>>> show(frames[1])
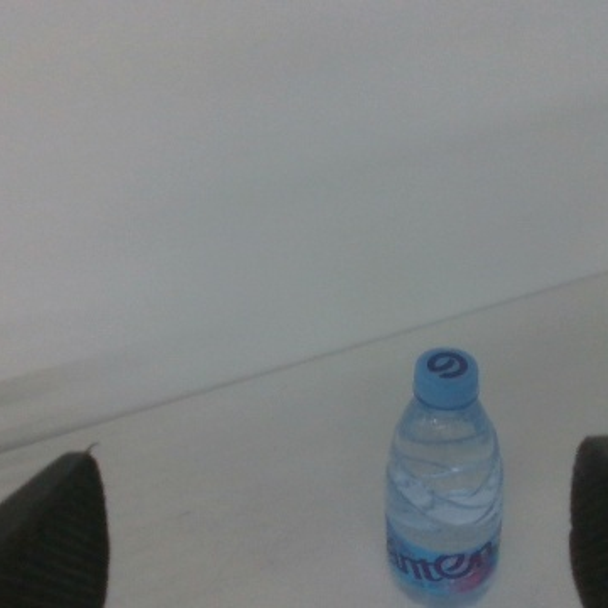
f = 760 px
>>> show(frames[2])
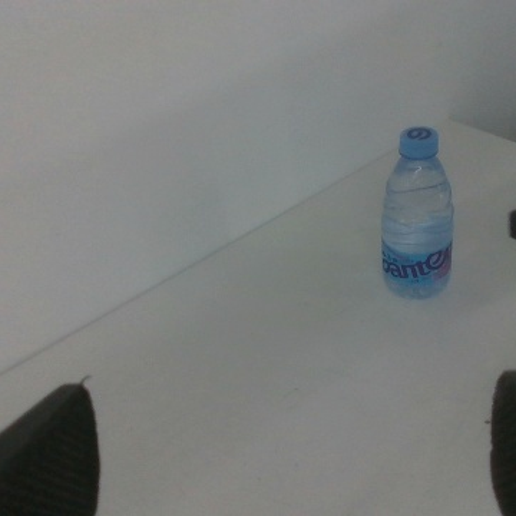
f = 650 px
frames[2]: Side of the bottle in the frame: right.
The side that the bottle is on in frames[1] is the right.
